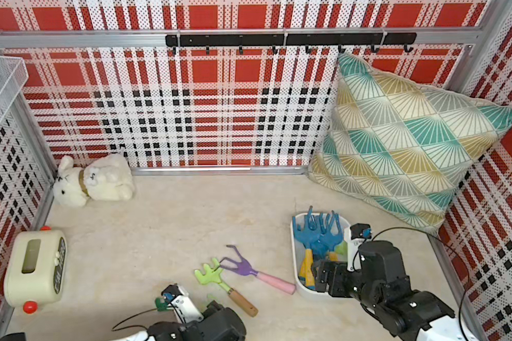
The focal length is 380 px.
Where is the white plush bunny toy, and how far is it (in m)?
(110, 177), 1.067 m
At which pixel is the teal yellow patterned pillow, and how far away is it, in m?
(396, 147), 0.936 m
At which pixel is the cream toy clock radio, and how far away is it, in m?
(35, 266), 0.900 m
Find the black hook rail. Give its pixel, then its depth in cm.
(374, 39), 90.6 cm
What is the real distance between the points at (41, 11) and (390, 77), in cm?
84.2
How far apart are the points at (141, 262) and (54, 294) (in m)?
0.229
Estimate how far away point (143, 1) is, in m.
0.865
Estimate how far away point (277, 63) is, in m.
1.005
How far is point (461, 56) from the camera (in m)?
0.972
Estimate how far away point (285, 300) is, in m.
0.950
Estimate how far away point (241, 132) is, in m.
1.201
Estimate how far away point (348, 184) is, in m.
1.094
